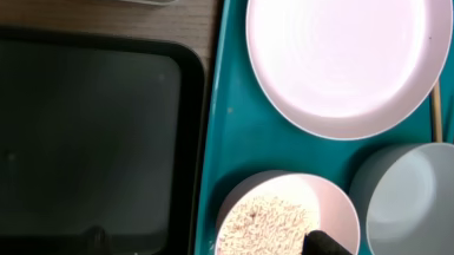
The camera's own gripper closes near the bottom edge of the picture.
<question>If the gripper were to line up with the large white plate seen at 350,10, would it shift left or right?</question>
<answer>right</answer>
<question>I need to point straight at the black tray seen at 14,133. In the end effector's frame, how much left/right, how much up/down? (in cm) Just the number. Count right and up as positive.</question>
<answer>[-14.3, -6.7]</answer>
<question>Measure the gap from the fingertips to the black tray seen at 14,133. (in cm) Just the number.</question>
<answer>23.5</answer>
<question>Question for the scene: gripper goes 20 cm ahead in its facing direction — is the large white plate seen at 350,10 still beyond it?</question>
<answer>Yep.</answer>
